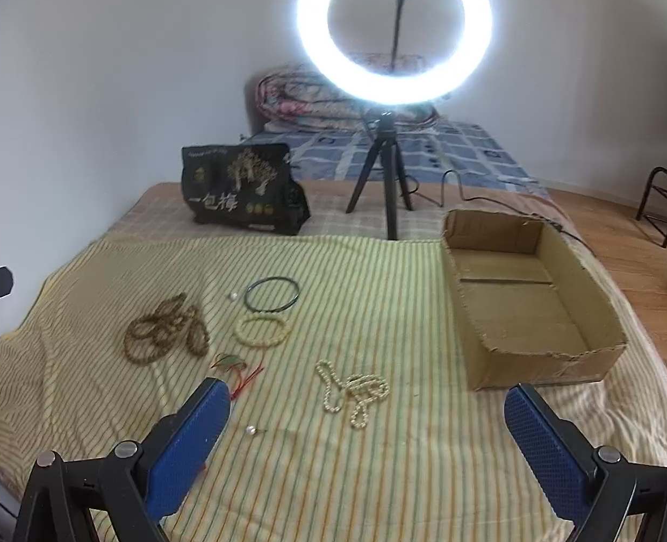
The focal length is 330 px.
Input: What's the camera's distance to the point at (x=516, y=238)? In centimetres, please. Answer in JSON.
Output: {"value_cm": 43.9}
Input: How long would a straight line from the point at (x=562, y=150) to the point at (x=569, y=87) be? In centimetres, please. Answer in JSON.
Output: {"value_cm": 38.7}
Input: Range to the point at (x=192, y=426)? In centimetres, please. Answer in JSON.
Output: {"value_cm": 7.8}
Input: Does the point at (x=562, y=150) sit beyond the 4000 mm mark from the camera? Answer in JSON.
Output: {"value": false}
